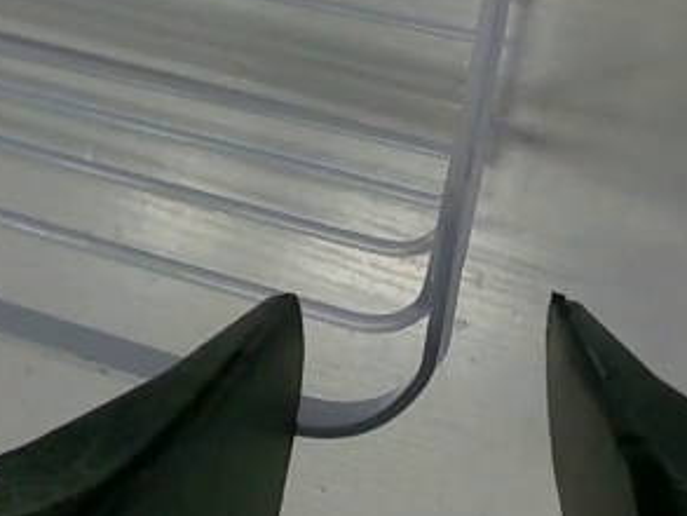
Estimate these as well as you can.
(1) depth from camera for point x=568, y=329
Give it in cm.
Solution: 12.5 centimeters.
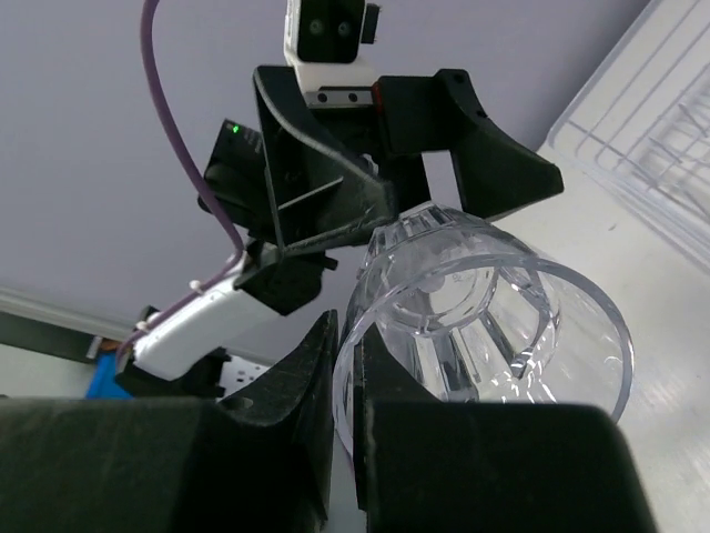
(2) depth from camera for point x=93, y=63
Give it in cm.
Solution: 57.9 centimeters.
